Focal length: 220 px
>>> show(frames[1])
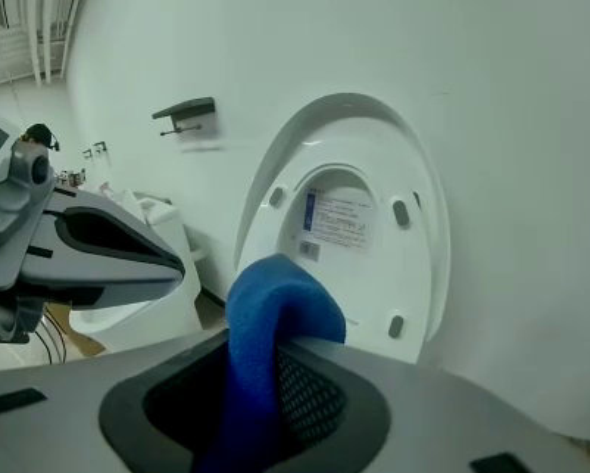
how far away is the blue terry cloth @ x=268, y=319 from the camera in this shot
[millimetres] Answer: 93 millimetres
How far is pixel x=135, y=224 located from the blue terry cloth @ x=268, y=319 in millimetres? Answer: 130 millimetres
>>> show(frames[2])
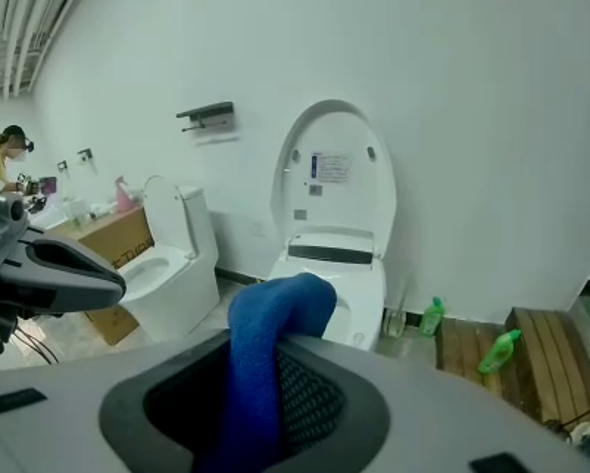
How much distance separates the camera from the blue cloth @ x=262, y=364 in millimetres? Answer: 84 millimetres
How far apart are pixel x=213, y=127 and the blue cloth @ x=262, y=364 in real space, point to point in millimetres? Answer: 1166 millimetres
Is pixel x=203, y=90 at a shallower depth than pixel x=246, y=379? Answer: no
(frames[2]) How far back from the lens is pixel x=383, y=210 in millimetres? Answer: 762 millimetres
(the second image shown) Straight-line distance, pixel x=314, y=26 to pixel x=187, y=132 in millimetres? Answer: 827 millimetres
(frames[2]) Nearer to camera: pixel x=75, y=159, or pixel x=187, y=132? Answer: pixel x=187, y=132
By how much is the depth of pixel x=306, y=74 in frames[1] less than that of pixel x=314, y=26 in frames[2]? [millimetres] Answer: 201 millimetres
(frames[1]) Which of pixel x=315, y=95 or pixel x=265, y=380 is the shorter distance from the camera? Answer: pixel x=265, y=380
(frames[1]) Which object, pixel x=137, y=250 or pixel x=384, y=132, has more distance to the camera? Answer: pixel x=384, y=132
